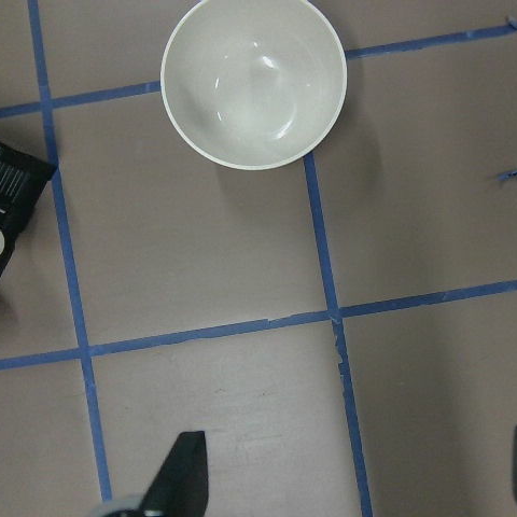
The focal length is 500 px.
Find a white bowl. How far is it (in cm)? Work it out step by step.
Pixel: (254, 81)
Edge pixels: (161, 85), (346, 85)
Size in the image = 346 - 161 = 185 px
Real size ~ 15.6 cm
Depth = focal length * real size / size in the image = 500 * 15.6 / 185 = 42.2 cm
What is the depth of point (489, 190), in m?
0.462
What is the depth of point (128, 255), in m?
0.474
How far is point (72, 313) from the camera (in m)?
0.479
